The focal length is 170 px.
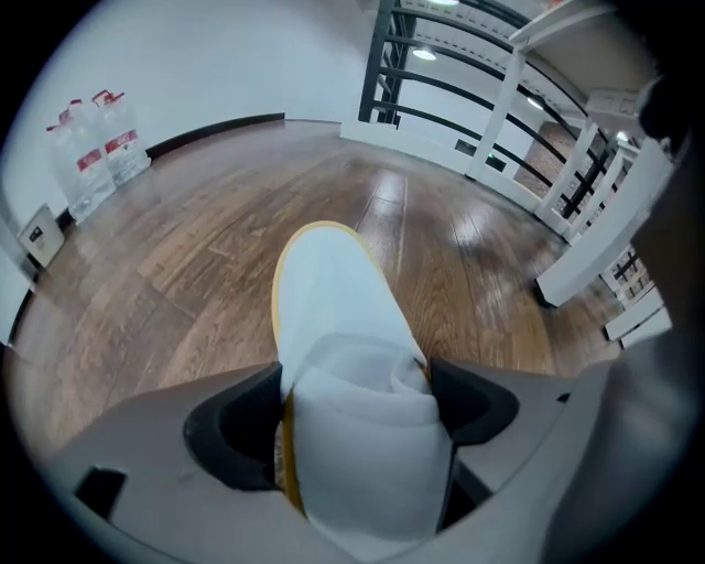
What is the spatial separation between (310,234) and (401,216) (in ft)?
0.66

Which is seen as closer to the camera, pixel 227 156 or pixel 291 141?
pixel 227 156

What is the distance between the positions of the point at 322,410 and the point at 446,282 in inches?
7.80

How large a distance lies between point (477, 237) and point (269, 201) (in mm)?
413

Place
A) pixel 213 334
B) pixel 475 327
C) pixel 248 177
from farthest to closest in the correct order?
pixel 248 177
pixel 475 327
pixel 213 334

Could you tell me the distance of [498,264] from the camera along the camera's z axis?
251 millimetres

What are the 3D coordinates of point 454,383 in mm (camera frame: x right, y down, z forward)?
(49, 52, 67)

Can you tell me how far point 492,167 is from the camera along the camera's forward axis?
64.7 centimetres

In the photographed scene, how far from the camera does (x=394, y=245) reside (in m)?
0.23

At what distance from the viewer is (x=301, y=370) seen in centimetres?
9.0

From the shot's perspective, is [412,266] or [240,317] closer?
[240,317]

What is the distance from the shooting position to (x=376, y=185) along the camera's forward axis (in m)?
0.36

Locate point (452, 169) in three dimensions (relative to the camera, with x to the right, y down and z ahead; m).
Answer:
(0.525, -0.598, 0.718)

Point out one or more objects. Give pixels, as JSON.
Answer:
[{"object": "slipper", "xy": [327, 304]}]

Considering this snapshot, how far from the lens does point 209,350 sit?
0.359ft

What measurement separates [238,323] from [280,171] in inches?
15.40

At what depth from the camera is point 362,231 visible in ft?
0.78

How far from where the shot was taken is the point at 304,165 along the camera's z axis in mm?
389
